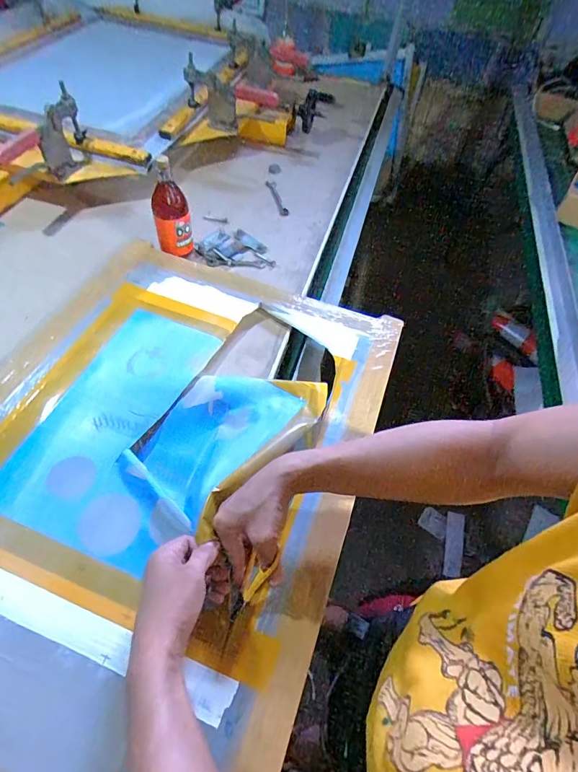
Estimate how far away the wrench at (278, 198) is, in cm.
94.6
